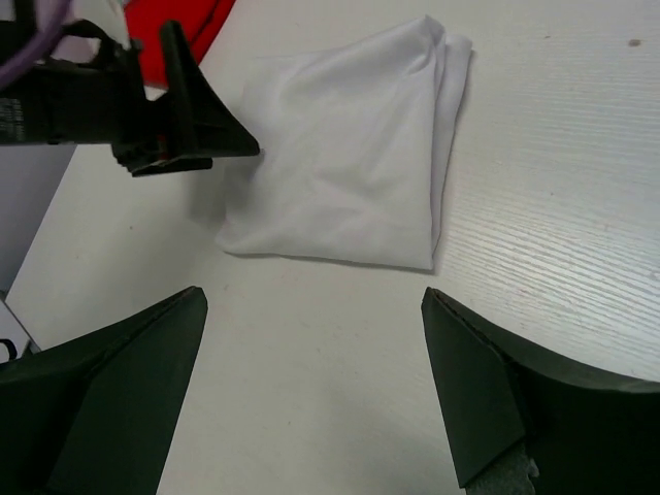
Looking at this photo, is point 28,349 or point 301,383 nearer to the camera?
point 301,383

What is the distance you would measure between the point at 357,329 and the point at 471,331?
0.22 metres

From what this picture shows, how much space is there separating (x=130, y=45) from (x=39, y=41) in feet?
0.22

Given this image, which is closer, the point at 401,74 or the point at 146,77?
the point at 401,74

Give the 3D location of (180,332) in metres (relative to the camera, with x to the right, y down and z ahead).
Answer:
(-0.047, 0.025, 0.125)

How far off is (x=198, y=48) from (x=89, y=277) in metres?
0.34

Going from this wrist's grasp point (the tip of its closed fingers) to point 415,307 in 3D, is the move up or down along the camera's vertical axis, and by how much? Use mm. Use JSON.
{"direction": "down", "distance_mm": 23}

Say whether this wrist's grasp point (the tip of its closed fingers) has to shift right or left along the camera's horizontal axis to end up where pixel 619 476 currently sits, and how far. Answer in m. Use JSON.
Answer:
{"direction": "right", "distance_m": 0.046}

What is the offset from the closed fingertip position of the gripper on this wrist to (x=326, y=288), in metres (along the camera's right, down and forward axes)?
(0.003, 0.012, 0.188)

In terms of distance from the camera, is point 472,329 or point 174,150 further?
point 174,150

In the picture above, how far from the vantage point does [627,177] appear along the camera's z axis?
0.24 meters

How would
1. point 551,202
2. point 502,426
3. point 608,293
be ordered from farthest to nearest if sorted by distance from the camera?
point 551,202
point 608,293
point 502,426

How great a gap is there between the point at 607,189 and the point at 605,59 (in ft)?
0.31

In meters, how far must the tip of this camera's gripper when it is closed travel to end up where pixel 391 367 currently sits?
0.16

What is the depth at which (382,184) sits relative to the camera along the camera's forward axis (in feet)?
1.07

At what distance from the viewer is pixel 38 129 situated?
0.28 m

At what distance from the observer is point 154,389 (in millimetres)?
107

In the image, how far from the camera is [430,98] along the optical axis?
313mm

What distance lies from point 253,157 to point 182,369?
329mm

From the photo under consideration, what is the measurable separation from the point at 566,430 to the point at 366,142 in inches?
12.19

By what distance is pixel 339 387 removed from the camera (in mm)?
308

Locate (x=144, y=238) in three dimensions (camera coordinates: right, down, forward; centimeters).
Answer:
(-22.7, -1.8, 49.3)

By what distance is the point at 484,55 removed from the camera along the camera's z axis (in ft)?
1.04

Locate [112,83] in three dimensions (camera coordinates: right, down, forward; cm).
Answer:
(-16.5, -13.0, 30.3)

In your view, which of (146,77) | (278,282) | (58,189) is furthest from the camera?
(58,189)

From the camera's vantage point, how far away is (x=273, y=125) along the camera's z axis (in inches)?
16.52

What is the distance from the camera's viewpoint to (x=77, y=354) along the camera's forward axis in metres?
0.08
